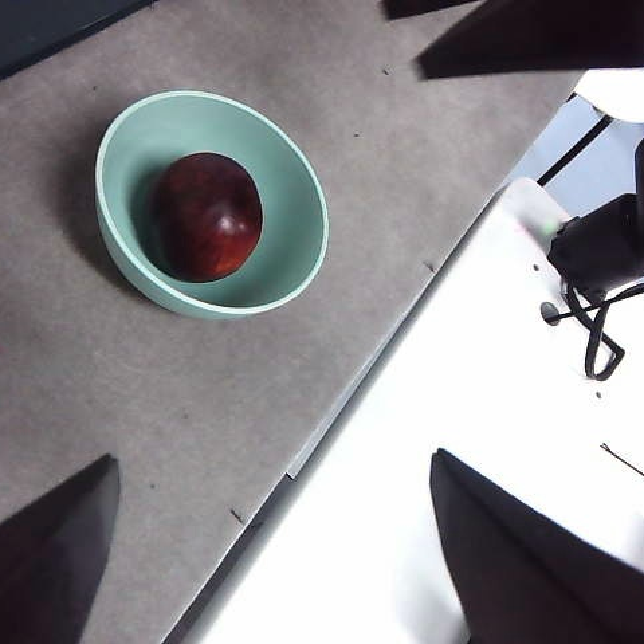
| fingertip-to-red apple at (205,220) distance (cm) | 18.9 |
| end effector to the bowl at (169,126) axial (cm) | 23.2 |
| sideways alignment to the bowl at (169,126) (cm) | left: 5.8 |
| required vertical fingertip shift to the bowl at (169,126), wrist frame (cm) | up: 5.5 |
